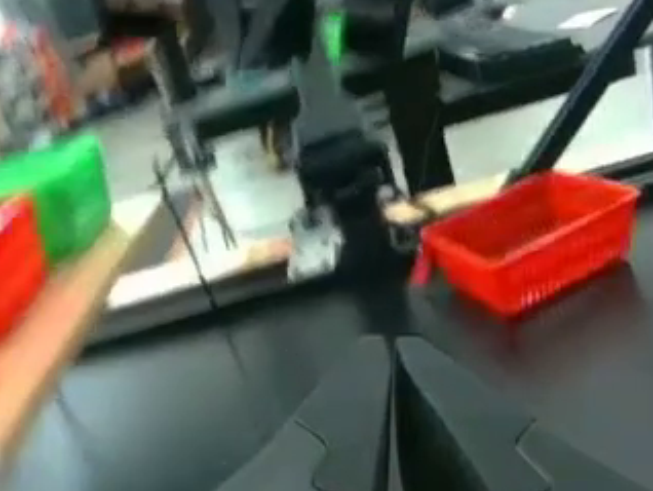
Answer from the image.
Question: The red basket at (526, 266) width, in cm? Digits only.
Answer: 16.7

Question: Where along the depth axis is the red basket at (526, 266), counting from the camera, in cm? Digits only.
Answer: 51.4

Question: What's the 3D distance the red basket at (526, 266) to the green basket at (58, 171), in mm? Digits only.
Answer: 367

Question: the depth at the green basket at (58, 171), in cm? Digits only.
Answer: 50.6

